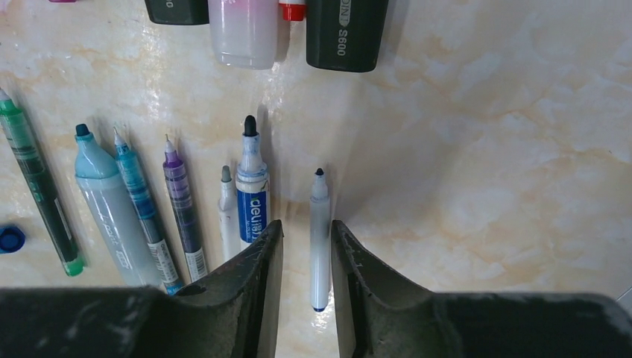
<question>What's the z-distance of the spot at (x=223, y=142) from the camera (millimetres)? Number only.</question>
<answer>144</answer>
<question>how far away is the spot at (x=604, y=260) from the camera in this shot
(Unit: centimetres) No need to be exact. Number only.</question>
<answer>13</answer>
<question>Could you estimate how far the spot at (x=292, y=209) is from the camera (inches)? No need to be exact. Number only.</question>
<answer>6</answer>
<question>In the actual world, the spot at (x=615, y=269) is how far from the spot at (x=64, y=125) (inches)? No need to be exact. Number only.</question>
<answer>10</answer>
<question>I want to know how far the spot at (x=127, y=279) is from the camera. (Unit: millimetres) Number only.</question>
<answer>188</answer>
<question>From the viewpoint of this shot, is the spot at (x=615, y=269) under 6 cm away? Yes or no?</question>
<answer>no</answer>
